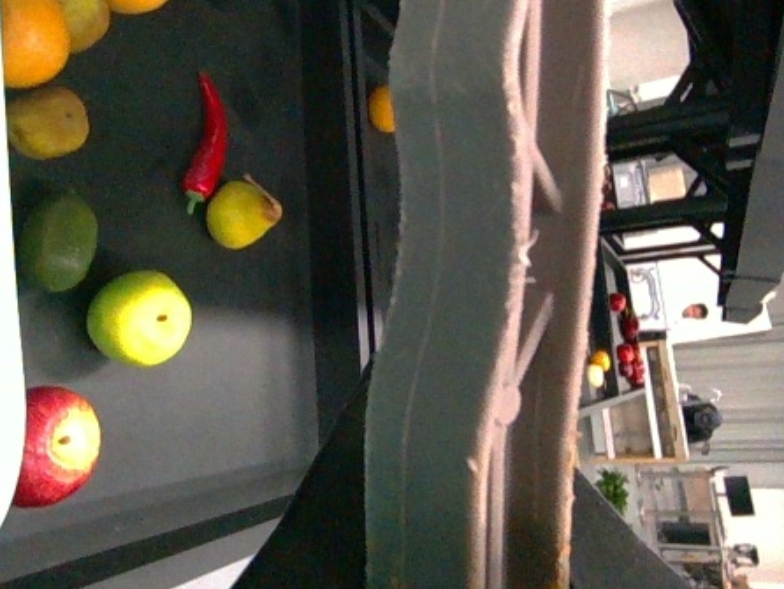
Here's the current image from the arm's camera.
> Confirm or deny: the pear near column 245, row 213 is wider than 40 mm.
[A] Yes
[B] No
A
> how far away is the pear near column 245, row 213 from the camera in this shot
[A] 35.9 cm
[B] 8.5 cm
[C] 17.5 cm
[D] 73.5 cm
D
